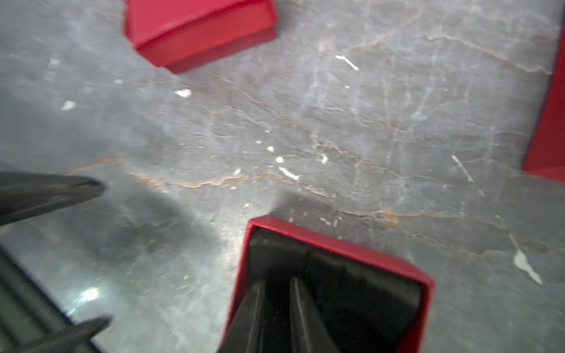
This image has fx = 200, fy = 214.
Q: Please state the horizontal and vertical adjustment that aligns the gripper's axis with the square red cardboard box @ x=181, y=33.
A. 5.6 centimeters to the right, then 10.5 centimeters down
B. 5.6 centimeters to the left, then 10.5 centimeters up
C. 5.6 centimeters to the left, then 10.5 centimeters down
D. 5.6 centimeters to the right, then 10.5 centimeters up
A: B
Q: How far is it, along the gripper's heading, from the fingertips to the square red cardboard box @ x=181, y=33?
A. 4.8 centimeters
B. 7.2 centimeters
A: B
